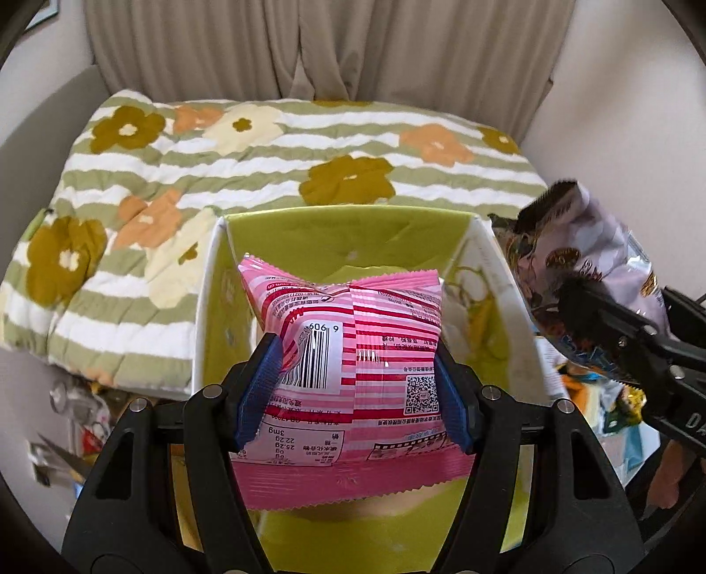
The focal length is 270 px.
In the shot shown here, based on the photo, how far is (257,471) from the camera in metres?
0.083

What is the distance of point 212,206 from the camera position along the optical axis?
0.644 meters

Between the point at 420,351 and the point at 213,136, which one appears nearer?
the point at 420,351

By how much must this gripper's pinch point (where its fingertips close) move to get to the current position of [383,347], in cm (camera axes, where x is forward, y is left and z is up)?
(-2.9, -1.2, 0.6)

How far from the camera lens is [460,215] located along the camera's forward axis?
0.268 meters

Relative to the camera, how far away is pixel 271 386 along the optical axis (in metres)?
0.089

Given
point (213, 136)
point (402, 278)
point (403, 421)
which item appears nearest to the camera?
point (403, 421)

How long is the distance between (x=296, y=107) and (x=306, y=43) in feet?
0.930

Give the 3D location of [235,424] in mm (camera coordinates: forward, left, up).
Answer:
(64, 33, -43)

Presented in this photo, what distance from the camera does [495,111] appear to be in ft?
3.682

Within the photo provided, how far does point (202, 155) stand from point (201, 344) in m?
0.818

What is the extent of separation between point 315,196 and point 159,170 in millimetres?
535

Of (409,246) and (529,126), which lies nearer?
(409,246)

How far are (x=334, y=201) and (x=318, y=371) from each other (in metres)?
0.656

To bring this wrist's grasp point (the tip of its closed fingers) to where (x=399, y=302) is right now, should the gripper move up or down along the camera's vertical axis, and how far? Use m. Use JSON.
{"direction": "up", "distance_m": 0.022}

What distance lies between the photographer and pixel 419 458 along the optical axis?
0.096 m

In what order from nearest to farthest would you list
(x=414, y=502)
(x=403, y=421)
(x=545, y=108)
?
1. (x=403, y=421)
2. (x=414, y=502)
3. (x=545, y=108)

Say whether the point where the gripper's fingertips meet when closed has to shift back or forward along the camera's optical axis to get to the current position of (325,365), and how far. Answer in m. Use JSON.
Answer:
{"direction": "back", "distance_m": 0.037}

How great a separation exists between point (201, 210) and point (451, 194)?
2.437 ft

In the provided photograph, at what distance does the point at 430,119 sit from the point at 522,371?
44.23 inches

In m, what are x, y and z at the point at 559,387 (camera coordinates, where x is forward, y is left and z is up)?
(0.235, -0.248, -0.138)

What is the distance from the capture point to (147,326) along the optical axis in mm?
442

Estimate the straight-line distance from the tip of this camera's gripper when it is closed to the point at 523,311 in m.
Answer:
0.173

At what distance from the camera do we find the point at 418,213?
10.40 inches

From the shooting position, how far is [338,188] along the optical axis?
734mm

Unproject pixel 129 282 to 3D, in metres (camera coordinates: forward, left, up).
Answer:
(0.484, 0.530, -0.024)

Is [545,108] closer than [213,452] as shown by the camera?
No
